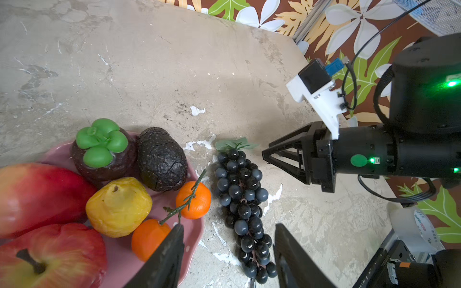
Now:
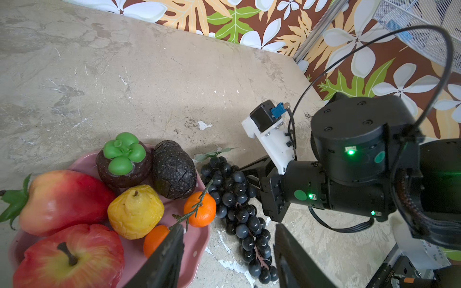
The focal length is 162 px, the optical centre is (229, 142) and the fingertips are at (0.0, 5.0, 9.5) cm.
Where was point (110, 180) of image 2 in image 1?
[87, 173]
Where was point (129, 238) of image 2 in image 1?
[113, 236]
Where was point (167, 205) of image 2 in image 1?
[155, 198]
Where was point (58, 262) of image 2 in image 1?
[20, 271]
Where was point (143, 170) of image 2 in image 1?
[126, 160]
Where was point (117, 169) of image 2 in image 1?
[94, 161]
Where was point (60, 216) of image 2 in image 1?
[25, 216]
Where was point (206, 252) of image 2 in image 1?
[200, 245]
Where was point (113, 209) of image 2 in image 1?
[91, 206]
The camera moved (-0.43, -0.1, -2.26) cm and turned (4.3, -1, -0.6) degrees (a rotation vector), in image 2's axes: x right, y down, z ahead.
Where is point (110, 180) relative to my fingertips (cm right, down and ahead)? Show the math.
In image 1: (87, 173)
Lens distortion: small
Without the rotation = (87, 173) rotated by (-4.3, 1, 0.6) degrees = (89, 184)
Disparity in x = 89 − 110 = -21 px
Pixels from centre = 89 − 229 = -140 px
Depth = (focal length × move right − pixels from centre × move ahead) / disparity = (162 × (-0.43) − (-140) × (-2.26)) / (-21) = (-69.66 − 316.4) / (-21) = -386.06 / (-21) = 18.4 cm
Right of the camera ≈ -13.5 cm
Down from the camera ≈ 4.1 cm
From the fingertips = (right, down, depth) − fingertips = (-13.5, 4.1, 18.4) − (0.0, 5.0, 9.5) = (-13.5, -0.9, 8.9) cm
Is that point where the fingertips would close? no
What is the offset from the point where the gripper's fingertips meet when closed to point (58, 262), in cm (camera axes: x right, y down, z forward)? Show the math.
In image 1: (20, 271)
Lens distortion: small
Without the rotation = (20, 271) rotated by (-4.3, 1, 0.6) degrees = (13, 286)
Disparity in x = 13 − 58 = -45 px
Pixels from centre = 13 − 229 = -216 px
Depth = (focal length × move right − pixels from centre × move ahead) / disparity = (162 × (-0.43) − (-216) × (-2.26)) / (-45) = (-69.66 − 488.16) / (-45) = -557.82 / (-45) = 12.4 cm
Right of the camera ≈ -13.1 cm
Down from the camera ≈ 8.7 cm
From the fingertips = (right, down, depth) − fingertips = (-13.1, 8.7, 12.4) − (0.0, 5.0, 9.5) = (-13.1, 3.7, 2.9) cm
Is that point where the fingertips would close? no
